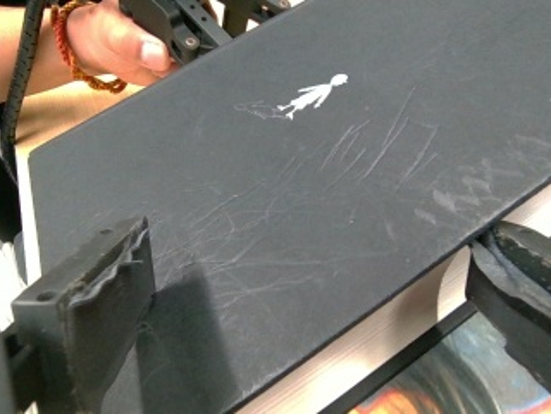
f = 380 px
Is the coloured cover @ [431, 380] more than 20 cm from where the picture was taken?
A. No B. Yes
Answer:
A
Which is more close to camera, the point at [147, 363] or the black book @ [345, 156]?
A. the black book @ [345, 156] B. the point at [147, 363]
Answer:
B
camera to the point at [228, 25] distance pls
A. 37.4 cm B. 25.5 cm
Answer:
B
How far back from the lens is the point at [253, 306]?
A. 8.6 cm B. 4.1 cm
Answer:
A
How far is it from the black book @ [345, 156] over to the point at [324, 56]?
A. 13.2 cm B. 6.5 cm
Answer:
B
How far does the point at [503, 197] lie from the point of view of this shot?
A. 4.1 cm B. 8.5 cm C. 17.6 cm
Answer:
B
